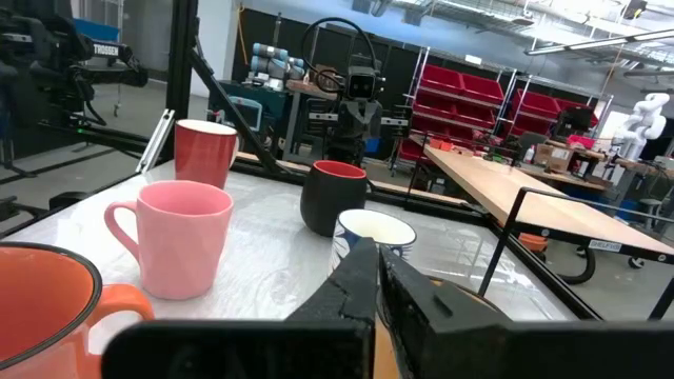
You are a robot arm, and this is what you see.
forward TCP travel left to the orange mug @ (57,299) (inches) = 3.0
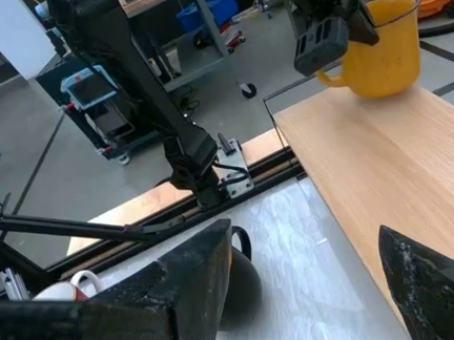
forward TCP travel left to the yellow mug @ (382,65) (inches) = 14.0
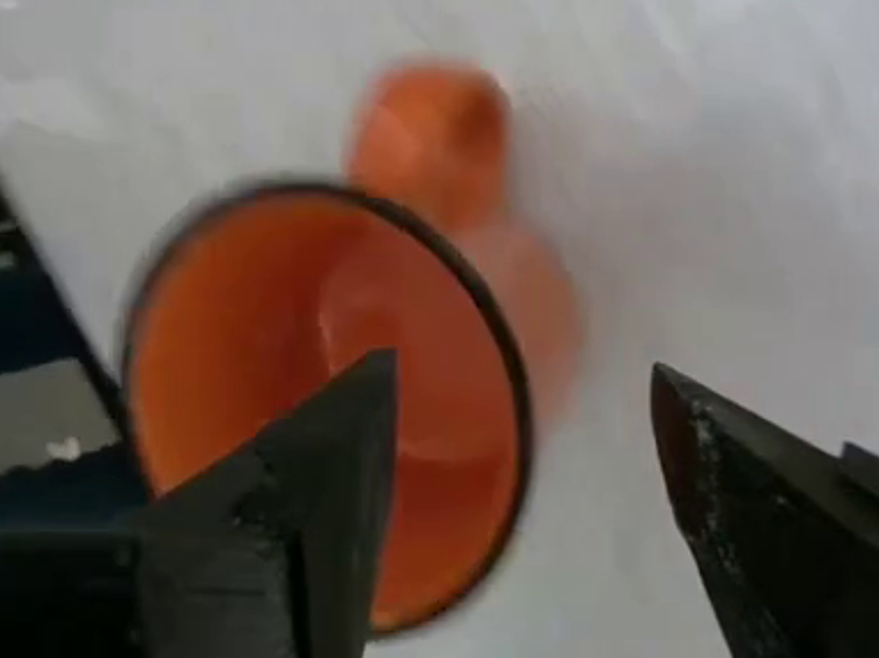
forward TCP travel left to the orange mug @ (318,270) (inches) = 5.2
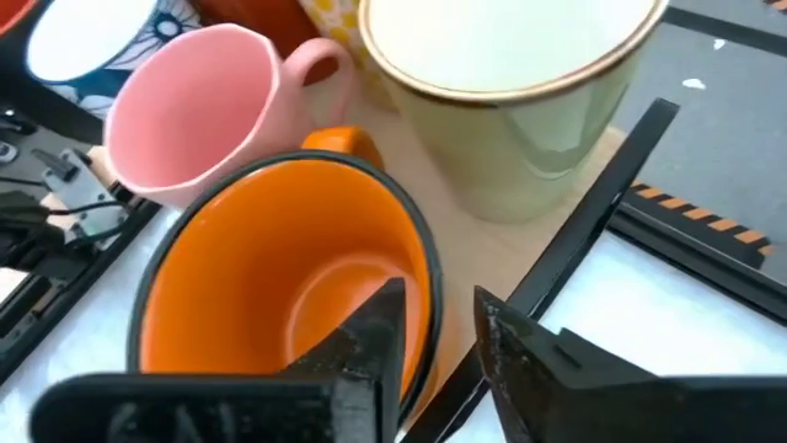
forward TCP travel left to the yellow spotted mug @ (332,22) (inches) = 4.4
